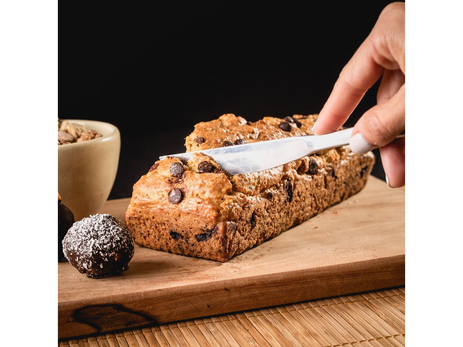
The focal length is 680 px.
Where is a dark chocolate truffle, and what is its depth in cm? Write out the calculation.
Position in the image: (98, 245)
Opposite edges: (62, 243), (133, 249)
Size in the image = sqrt((133 - 62)^2 + (249 - 243)^2) = 71 px
Real size: about 4.1 cm
Depth = focal length * real size / size in the image = 680 * 4.1 / 71 = 39.3 cm
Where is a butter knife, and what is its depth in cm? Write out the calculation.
Position in the image: (270, 151)
Opposite edges: (159, 157), (404, 135)
Size in the image = sqrt((404 - 159)^2 + (157 - 135)^2) = 246 px
Real size: about 14.7 cm
Depth = focal length * real size / size in the image = 680 * 14.7 / 246 = 40.6 cm
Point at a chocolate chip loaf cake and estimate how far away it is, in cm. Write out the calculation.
Position in the image: (238, 199)
Opposite edges: (125, 219), (374, 157)
Size in the image = sqrt((374 - 125)^2 + (219 - 157)^2) = 257 px
Real size: about 16.4 cm
Depth = focal length * real size / size in the image = 680 * 16.4 / 257 = 43.4 cm
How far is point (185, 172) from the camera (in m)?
0.424
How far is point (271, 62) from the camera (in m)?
0.492
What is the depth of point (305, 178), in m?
0.482
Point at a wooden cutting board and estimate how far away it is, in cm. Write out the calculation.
Position in the image: (246, 276)
Opposite edges: (58, 310), (402, 235)
Size in the image = sqrt((402 - 58)^2 + (310 - 235)^2) = 352 px
Real size: about 21.3 cm
Depth = focal length * real size / size in the image = 680 * 21.3 / 352 = 41.1 cm
